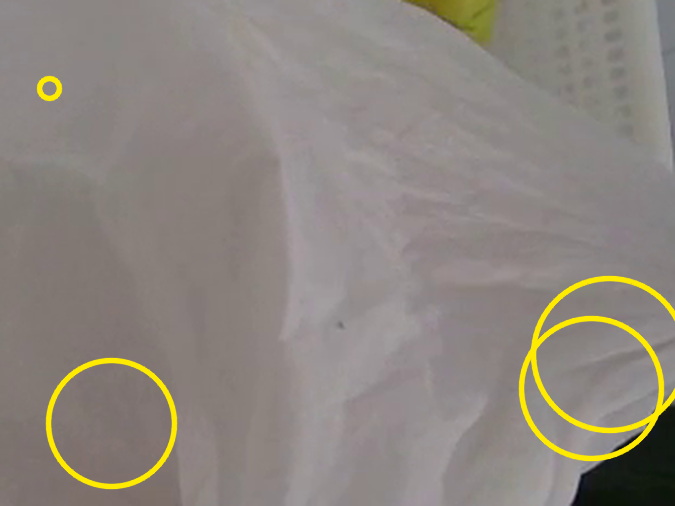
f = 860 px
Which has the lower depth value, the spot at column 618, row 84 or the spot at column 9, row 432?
The spot at column 9, row 432

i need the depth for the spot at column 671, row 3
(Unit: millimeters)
773 millimeters

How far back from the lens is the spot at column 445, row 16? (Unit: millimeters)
453 millimeters

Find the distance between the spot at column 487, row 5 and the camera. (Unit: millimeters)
462 millimeters

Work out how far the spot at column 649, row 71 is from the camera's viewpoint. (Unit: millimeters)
490 millimeters

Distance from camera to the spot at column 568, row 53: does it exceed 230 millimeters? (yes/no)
Yes

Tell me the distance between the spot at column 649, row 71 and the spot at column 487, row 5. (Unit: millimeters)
97 millimeters

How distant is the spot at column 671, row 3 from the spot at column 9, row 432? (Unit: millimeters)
701 millimeters

